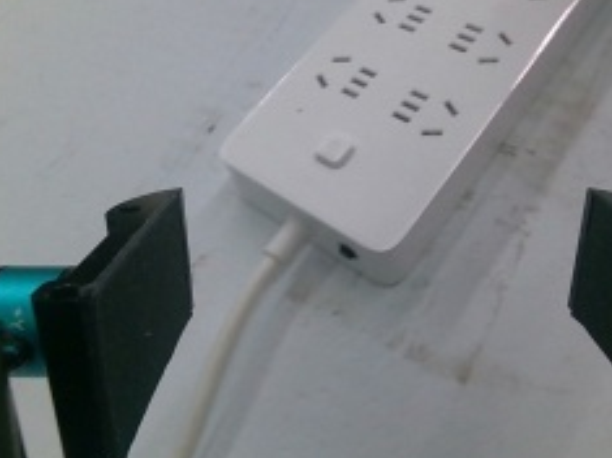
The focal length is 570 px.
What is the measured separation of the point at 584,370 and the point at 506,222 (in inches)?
2.45

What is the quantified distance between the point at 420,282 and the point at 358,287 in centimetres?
2.4

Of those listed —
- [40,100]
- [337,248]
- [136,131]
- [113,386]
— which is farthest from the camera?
[40,100]

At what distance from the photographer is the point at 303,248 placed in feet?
0.77

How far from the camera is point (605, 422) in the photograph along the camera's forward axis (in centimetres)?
18.0

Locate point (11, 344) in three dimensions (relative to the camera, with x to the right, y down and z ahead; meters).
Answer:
(-0.040, 0.016, 0.079)

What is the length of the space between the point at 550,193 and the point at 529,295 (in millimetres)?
45

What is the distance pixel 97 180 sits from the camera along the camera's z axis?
0.908 feet

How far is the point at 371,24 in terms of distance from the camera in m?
0.25

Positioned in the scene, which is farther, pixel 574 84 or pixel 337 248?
pixel 574 84

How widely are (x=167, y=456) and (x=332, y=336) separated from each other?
72 mm

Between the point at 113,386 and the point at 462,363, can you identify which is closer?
the point at 113,386

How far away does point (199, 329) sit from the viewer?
22.7 centimetres

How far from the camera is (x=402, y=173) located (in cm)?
20.8

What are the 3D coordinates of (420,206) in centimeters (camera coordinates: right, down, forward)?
(4.1, -0.8, 20.0)

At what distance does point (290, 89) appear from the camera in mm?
238

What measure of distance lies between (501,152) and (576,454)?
120 mm

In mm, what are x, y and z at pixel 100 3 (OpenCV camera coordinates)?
(-125, -137, 346)

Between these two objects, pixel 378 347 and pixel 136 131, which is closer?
pixel 378 347

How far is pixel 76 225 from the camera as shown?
0.27m

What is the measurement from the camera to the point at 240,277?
0.23 meters

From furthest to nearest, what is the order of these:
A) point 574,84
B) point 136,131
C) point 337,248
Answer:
point 136,131
point 574,84
point 337,248

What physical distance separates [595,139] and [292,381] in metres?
0.16
